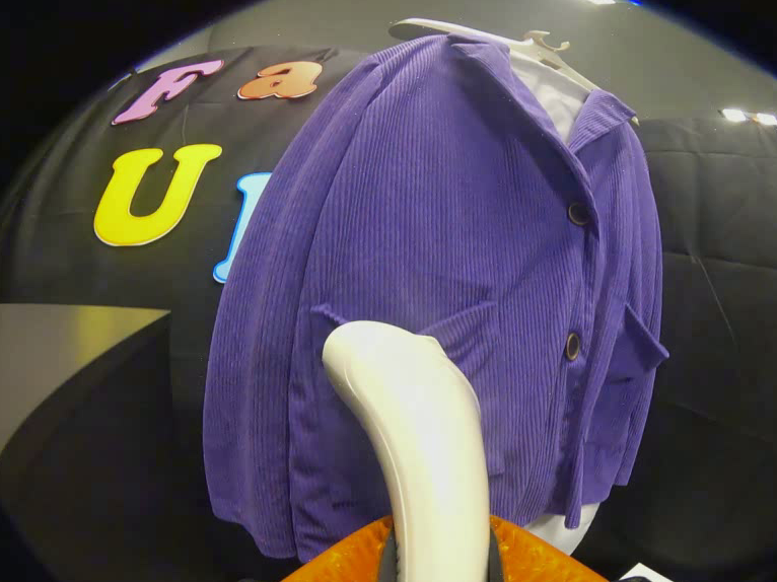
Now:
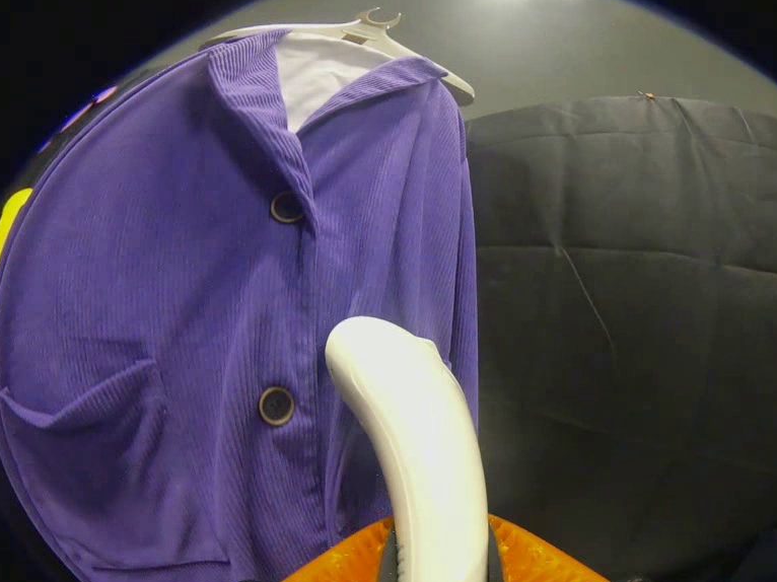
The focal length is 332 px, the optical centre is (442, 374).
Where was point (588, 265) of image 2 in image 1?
[720, 275]
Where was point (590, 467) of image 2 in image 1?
[703, 455]
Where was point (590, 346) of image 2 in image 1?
[718, 346]
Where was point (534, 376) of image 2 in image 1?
[669, 368]
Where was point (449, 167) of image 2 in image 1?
[649, 197]
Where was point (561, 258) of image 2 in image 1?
[698, 266]
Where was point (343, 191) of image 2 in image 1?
[604, 209]
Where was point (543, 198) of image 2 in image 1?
[682, 211]
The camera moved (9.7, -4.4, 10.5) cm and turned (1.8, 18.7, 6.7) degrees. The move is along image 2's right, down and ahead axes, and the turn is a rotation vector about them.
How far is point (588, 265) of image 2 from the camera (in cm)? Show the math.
Same point in image 1: (720, 275)
Lens distortion: too large to triangulate
Depth by eye ≈ 55.6 cm
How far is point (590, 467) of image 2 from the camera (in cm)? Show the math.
Same point in image 1: (703, 455)
Lens distortion: too large to triangulate
Depth by eye ≈ 58.1 cm
